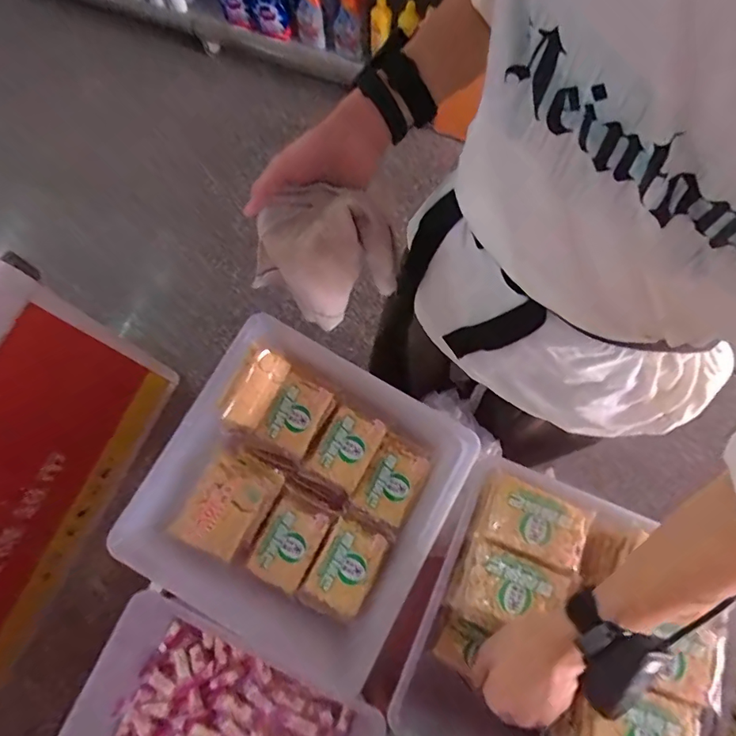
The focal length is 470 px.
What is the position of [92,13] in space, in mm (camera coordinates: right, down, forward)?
(-1025, -1320, 1744)

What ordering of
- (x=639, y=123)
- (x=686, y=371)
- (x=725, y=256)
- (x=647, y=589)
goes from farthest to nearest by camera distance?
1. (x=686, y=371)
2. (x=647, y=589)
3. (x=725, y=256)
4. (x=639, y=123)

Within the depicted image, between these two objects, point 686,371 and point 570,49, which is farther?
point 686,371

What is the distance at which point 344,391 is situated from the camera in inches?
23.75

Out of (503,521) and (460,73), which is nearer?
(460,73)

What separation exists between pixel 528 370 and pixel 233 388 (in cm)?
32.2

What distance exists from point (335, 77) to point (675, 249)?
1947 mm

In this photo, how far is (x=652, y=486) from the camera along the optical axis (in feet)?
4.331

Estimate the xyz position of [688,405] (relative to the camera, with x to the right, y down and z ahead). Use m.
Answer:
(0.305, 0.036, 0.445)

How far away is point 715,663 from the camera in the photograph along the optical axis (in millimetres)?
469

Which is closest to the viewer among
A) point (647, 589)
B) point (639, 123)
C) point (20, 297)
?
point (639, 123)

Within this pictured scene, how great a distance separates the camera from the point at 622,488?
135.3 centimetres

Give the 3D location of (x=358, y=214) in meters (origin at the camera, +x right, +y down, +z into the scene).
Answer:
(-0.009, -0.140, 0.427)

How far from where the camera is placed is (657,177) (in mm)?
232

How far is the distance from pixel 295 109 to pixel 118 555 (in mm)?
1776

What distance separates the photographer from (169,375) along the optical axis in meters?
1.462

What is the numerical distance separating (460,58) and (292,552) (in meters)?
0.556

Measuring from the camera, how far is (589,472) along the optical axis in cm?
139.5

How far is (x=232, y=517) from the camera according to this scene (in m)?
0.543

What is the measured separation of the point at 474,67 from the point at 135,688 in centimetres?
79.2

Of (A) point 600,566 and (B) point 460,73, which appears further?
(A) point 600,566

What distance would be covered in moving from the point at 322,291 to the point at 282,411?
0.574 ft

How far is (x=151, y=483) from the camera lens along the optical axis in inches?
20.26
